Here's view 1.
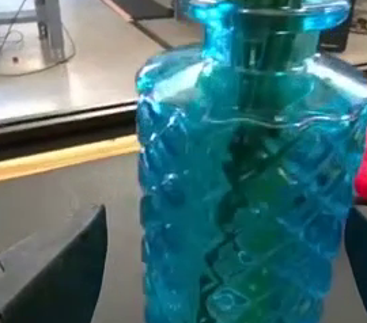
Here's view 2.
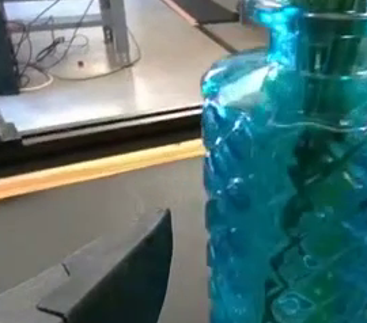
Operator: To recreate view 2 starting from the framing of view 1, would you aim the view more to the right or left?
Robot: left
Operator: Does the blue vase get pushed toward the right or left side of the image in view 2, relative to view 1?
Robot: right
